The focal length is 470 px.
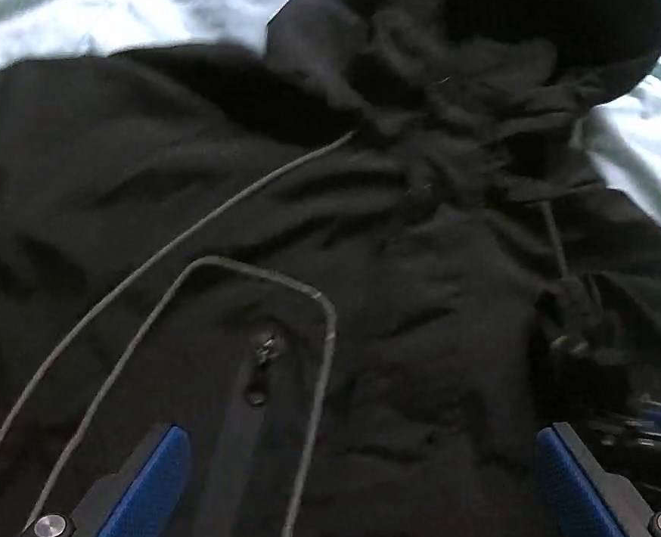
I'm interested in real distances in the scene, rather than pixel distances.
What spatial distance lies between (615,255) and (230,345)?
0.22 metres

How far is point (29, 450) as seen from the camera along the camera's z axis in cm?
14.0

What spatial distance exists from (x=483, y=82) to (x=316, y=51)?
10.0 cm

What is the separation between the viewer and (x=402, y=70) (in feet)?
0.74

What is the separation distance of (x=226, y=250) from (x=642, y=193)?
0.944 ft

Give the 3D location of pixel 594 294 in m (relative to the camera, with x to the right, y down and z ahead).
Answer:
(0.139, 0.013, 0.219)

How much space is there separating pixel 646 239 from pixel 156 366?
271 millimetres

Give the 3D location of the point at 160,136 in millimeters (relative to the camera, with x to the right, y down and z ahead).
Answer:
(-80, -62, 202)

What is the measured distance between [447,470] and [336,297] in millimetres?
87

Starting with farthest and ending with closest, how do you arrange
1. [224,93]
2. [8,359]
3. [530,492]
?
1. [224,93]
2. [530,492]
3. [8,359]

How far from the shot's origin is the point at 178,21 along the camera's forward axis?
0.24 meters

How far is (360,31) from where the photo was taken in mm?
233

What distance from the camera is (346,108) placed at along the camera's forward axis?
0.22 meters

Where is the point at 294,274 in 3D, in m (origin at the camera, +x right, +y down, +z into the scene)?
(-0.015, 0.002, 0.196)

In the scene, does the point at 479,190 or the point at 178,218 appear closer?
the point at 178,218

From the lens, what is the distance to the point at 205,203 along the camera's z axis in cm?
19.7

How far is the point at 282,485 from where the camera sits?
0.16 m

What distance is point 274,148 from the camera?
215mm

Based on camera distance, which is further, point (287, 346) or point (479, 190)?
point (479, 190)

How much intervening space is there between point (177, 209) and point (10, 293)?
0.08 m

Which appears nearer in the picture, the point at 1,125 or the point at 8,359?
the point at 8,359

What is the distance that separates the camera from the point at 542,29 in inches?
10.82

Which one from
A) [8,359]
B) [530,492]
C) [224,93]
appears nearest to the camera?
[8,359]
